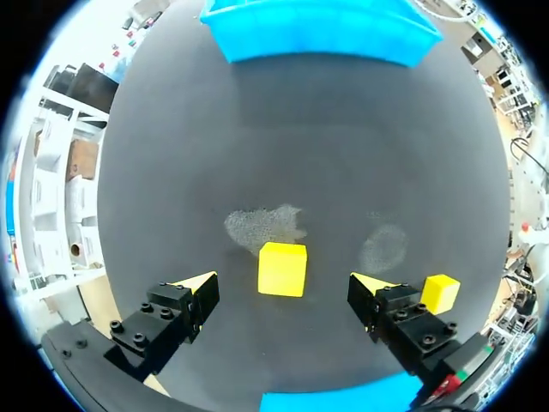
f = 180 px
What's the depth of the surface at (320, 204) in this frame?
Roughly 13.8 cm from the viewpoint.

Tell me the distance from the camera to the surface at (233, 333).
14.5 cm, roughly.

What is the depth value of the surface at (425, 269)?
The depth is 13.2 cm.

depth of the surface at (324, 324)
Close to 13.9 cm.

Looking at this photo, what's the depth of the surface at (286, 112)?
The depth is 13.8 cm.

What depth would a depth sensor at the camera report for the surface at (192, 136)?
14.4 cm or so.

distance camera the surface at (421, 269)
The surface at (421, 269) sits about 13.2 cm away.

